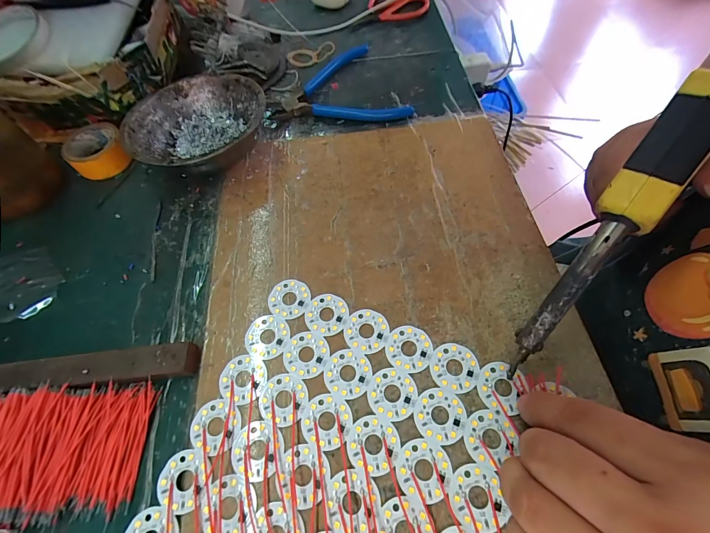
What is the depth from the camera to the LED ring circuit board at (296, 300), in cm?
23.9
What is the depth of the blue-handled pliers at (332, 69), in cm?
36.0
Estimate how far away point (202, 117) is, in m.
0.29
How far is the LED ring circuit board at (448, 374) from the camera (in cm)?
21.0
